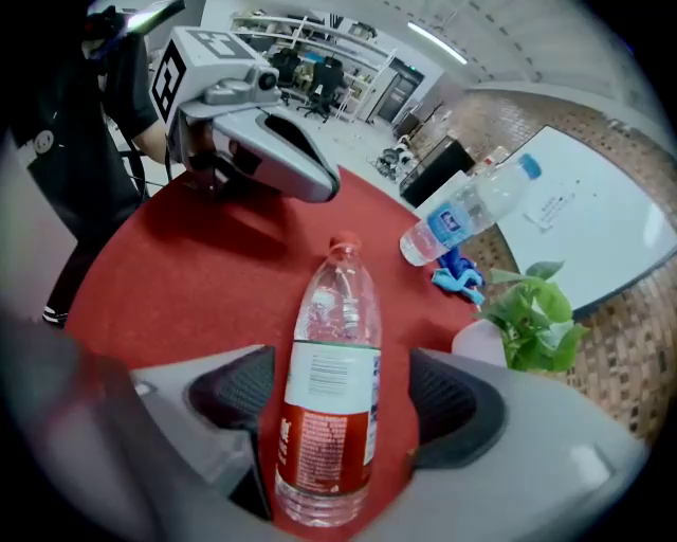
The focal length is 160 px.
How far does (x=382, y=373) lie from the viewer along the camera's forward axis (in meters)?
0.159

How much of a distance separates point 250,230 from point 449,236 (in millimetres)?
251

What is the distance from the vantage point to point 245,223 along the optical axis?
0.161 metres

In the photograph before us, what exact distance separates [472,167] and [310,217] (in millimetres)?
2593

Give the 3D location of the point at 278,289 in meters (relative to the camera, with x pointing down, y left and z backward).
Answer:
(0.020, 0.059, -0.150)

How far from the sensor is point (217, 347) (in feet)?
0.347

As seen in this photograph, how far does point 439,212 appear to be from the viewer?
0.649 feet

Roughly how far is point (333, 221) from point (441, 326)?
0.789 ft

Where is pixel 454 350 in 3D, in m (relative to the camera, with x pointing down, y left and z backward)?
(0.133, -0.188, -0.212)

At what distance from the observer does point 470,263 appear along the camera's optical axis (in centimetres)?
29.3

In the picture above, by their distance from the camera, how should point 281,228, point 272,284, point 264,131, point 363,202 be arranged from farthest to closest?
1. point 363,202
2. point 281,228
3. point 272,284
4. point 264,131

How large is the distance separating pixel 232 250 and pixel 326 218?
127mm

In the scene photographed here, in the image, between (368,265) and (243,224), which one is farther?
(368,265)

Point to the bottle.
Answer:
[330, 381]

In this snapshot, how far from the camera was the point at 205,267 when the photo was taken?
0.410ft

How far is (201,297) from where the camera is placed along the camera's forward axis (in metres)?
0.114

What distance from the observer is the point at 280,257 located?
6.47 inches

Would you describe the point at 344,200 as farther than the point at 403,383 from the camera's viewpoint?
Yes
